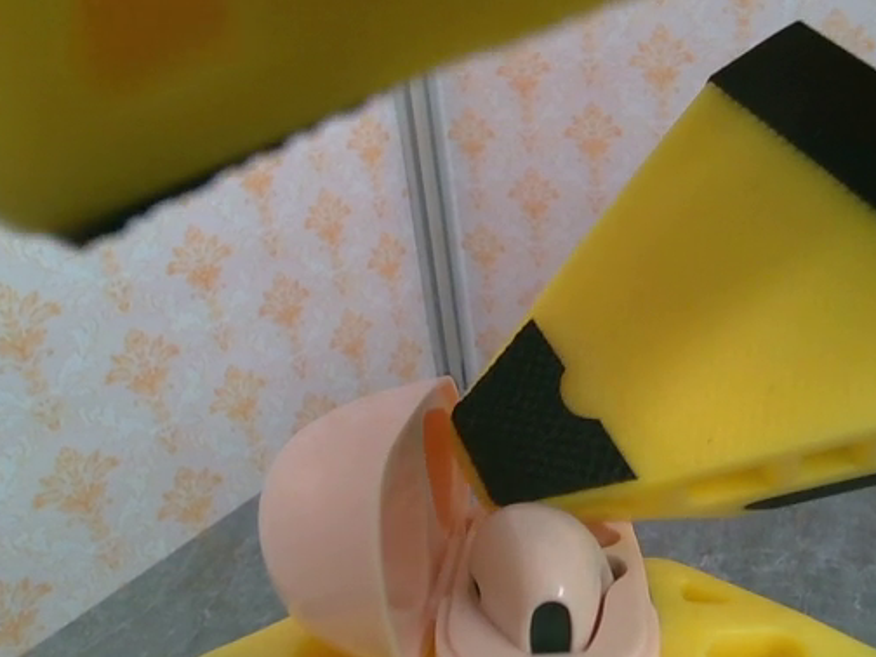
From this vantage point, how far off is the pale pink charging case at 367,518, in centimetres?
It's 5.3 centimetres away.

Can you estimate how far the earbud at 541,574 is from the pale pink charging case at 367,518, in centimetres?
About 1.5 centimetres, straight-line.

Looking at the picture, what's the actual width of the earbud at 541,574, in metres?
My estimate is 0.013 metres.

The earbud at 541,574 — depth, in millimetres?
Around 57 millimetres.

